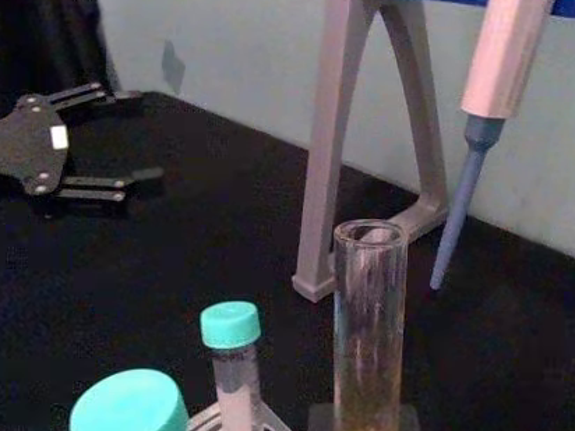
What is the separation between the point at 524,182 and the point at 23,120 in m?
0.36

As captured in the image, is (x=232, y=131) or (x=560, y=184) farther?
(x=232, y=131)

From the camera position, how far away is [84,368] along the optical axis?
1.188ft

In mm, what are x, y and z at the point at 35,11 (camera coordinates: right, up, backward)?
(-381, 309, -889)

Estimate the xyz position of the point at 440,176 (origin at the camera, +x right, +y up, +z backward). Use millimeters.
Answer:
(127, 32, -449)

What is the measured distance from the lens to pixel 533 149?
40.9cm

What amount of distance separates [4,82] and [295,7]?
1.846 feet

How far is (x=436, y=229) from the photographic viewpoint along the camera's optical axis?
1.531ft

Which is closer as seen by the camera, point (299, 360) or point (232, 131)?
point (299, 360)

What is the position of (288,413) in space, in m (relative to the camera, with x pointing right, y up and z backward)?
(0.001, -0.114, -0.311)

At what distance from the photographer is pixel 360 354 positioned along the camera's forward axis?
0.12m

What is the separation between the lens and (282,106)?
0.65m

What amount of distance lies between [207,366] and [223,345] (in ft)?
0.53

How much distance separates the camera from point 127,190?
339 millimetres

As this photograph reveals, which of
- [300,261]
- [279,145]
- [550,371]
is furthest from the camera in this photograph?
[279,145]

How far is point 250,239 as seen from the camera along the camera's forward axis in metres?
0.48

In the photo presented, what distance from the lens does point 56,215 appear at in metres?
0.34

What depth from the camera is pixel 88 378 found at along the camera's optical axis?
0.35 metres

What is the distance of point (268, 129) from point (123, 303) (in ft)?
1.09

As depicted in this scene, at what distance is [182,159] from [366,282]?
546 mm

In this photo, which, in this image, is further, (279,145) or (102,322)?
(279,145)

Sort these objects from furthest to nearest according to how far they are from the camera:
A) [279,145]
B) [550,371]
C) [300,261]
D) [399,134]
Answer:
[279,145] → [399,134] → [300,261] → [550,371]

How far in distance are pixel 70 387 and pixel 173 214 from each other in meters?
0.21
